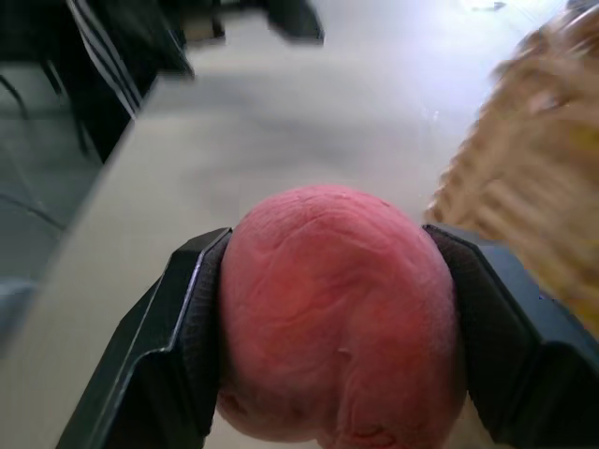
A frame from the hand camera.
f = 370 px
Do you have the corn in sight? nope
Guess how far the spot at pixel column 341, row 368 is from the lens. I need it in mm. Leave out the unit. 63
